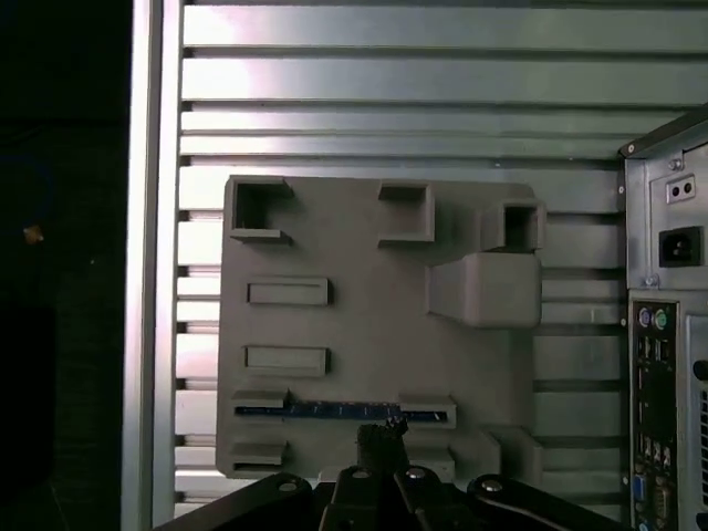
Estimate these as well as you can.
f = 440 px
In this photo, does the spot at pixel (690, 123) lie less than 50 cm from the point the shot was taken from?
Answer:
yes
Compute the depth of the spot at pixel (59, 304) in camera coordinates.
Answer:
Depth: 110 cm.
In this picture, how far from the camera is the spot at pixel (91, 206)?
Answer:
Around 111 cm.
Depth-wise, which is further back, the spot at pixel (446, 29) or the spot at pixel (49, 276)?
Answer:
The spot at pixel (49, 276) is farther.
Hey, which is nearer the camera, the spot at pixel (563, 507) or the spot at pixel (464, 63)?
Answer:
The spot at pixel (563, 507) is closer to the camera.
